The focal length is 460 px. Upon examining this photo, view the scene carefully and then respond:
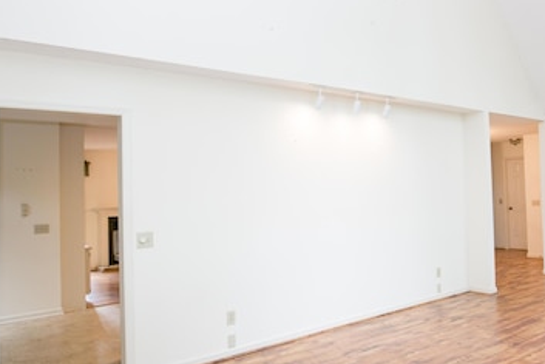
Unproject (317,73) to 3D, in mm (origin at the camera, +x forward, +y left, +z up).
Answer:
(4222, -430, 972)

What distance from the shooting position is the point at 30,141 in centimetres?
602

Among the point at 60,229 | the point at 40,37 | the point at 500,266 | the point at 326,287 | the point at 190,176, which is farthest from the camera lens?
the point at 500,266

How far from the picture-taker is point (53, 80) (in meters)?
3.44

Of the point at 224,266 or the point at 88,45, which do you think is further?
the point at 224,266

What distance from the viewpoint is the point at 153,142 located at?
3.73 metres

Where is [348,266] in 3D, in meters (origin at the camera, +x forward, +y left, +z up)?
(4.71, -0.81, -0.89)

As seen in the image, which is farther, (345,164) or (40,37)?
(345,164)

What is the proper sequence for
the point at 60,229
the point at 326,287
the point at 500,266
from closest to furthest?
the point at 326,287 < the point at 60,229 < the point at 500,266

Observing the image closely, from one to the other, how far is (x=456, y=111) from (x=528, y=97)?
162cm

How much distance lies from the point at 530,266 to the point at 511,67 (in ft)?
12.4

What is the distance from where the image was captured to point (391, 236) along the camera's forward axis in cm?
510

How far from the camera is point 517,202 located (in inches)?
396

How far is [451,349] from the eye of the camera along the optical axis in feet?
12.1

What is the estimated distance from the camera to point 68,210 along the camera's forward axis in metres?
6.28

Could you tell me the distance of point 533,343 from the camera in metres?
3.65

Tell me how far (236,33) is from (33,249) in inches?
150

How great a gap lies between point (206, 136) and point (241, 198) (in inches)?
23.4

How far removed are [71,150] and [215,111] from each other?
10.1 ft

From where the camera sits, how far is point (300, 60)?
163 inches

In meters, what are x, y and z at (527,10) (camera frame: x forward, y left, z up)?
(5.65, -3.29, 2.22)

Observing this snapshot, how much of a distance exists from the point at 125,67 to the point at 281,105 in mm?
1348
